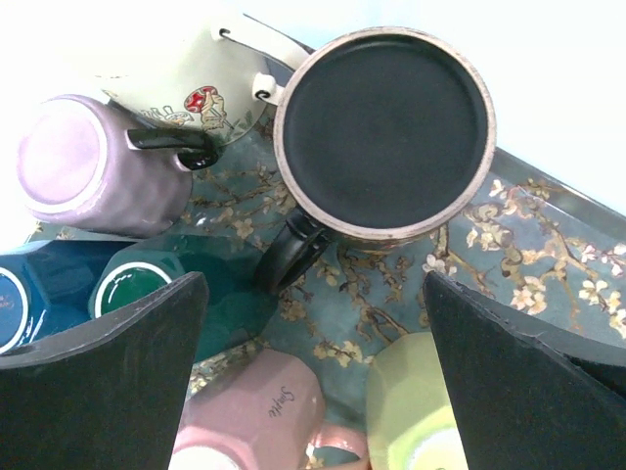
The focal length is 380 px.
(1) please estimate depth for the point at (241, 384)
(Unit: inches) Number only.
Solution: 9
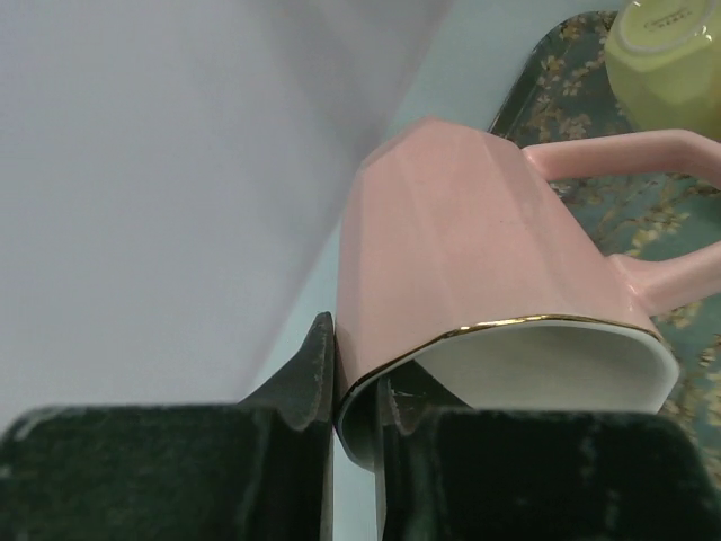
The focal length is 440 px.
(2) please estimate depth for the point at (273, 185)
(Unit: inches) Number only.
Solution: 21
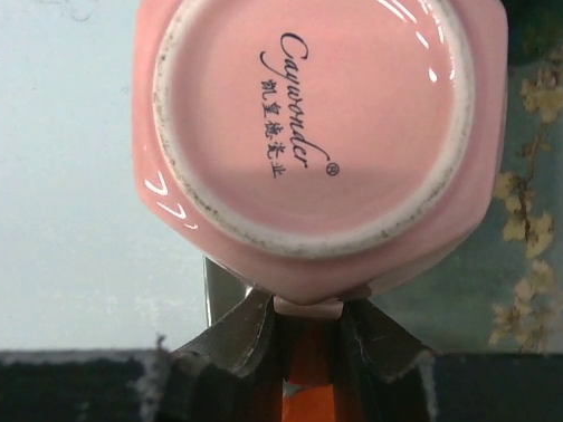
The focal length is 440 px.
(3) please estimate depth for the point at (330, 175)
(Unit: inches) Number only.
Solution: 3
